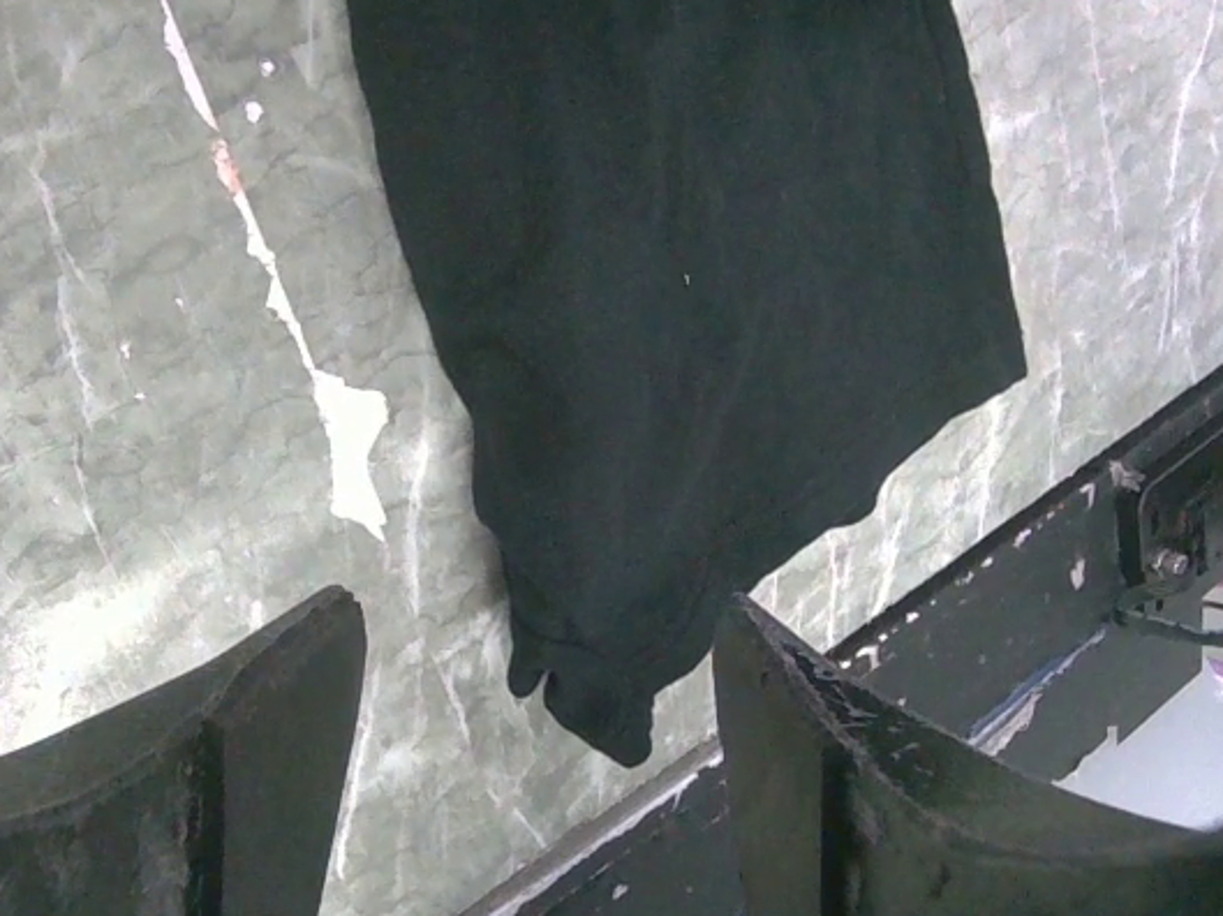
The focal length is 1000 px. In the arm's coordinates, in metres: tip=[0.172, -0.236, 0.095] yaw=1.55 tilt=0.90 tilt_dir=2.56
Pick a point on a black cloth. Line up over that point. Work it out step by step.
Black cloth: at (676, 112)
Where the gripper would land: (332, 516)
Gap right in the image ≈ 0.086 m
Gap up in the image ≈ 0.093 m
Image right, in the arm's axes = (cos(yaw), sin(yaw)) = (cos(1.55), sin(1.55)) = (0.021, 1.000)
Image up, in the arm's axes = (-sin(yaw), cos(yaw)) = (-1.000, 0.021)
Move = gap right * image right + gap up * image up = 0.086 * (0.021, 1.000) + 0.093 * (-1.000, 0.021) = (-0.091, 0.088) m
New position = tip + move = (0.172, -0.236) + (-0.091, 0.088) = (0.081, -0.148) m
Distance to move = sqrt((-0.091)^2 + 0.088^2) = 0.127 m
Lined up to begin with (within 0.02 m)? 0.127 >= 0.02, so no
